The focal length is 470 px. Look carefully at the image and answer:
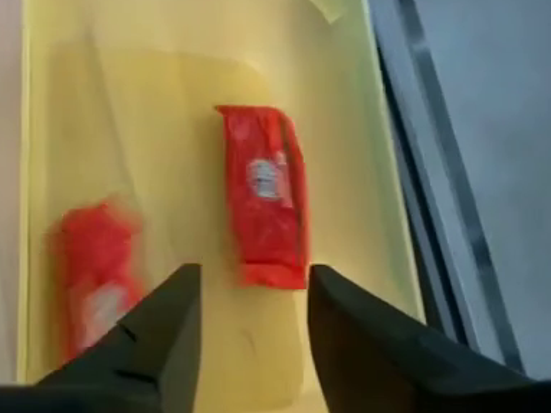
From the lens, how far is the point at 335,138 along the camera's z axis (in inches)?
8.05

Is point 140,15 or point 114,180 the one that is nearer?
point 114,180

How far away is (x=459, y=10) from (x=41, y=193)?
1968mm

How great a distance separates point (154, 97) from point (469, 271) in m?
1.468

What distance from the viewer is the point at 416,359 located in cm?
6.8

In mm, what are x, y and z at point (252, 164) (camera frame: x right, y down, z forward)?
(-10, -18, 200)

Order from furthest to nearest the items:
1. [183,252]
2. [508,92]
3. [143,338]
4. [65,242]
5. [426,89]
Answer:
[508,92] > [426,89] > [183,252] > [65,242] > [143,338]

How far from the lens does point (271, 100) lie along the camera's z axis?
233mm

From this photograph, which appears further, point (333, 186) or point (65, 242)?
point (333, 186)

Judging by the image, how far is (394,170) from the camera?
7.09 inches

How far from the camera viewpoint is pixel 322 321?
9.5cm

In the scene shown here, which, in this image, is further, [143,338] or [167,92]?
[167,92]

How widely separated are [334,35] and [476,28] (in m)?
1.904

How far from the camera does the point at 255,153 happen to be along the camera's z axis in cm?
20.3

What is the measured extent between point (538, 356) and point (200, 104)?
1649 mm

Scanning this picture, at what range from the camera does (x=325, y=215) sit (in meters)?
0.210

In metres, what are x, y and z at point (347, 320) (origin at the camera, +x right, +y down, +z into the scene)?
(0.012, 0.020, 0.083)

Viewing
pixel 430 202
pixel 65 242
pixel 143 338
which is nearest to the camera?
pixel 143 338

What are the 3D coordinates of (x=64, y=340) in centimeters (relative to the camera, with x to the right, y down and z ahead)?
(-7.8, 4.9, 16.3)

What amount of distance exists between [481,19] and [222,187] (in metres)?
1.982

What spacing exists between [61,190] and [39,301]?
44mm

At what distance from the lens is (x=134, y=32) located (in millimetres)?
213

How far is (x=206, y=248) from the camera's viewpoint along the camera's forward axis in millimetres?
200
